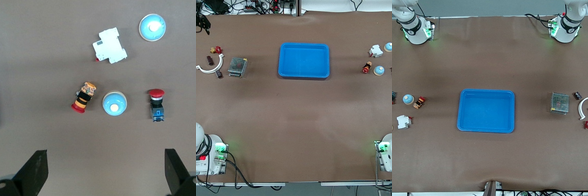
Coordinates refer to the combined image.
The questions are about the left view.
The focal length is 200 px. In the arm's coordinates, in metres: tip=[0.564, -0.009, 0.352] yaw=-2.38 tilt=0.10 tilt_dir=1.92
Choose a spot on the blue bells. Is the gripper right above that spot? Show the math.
Blue bells: pixel (115, 103)
Spot straight below the gripper: (118, 75)
Gap right in the picture ≈ -0.008 m
Gap up in the picture ≈ -0.065 m
Picture right, in the arm's axes = (cos(yaw), sin(yaw)) = (cos(-2.38), sin(-2.38)) = (-0.724, -0.690)
Picture up, in the arm's axes = (-sin(yaw), cos(yaw)) = (0.690, -0.724)
Move = gap right × picture right + gap up × picture up = -0.008 × (-0.724, -0.690) + (-0.065) × (0.690, -0.724) = (-0.039, 0.053) m
Target = tip + move = (0.564, -0.009) + (-0.039, 0.053) = (0.525, 0.044) m
Length of the move = √((-0.039)² + 0.053²) = 0.066 m
Lined up (within 0.02 m)? 0.066 ≥ 0.02, so no
